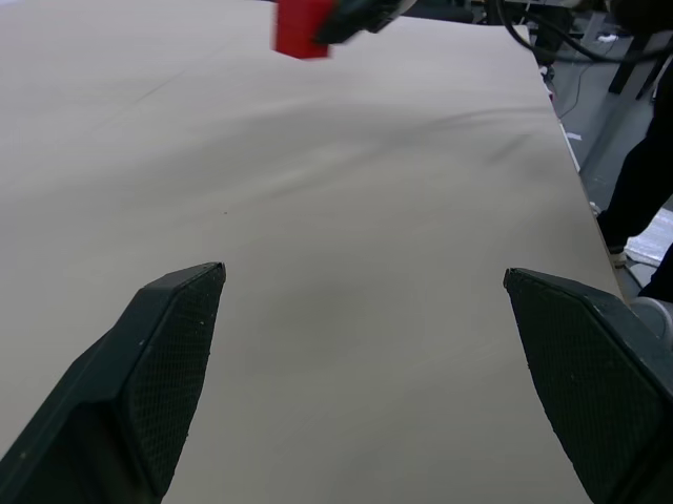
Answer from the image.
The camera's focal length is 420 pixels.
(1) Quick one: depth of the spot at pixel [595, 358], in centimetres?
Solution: 6.8 centimetres
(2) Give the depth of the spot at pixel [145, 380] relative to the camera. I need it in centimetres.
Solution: 6.2 centimetres
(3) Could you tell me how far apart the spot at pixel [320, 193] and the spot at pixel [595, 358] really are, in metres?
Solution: 0.234 metres
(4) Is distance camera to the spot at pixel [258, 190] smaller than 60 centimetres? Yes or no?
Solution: Yes
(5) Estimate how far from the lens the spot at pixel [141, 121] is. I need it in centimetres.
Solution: 37.3 centimetres
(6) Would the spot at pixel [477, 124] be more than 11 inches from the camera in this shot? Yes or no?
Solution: Yes
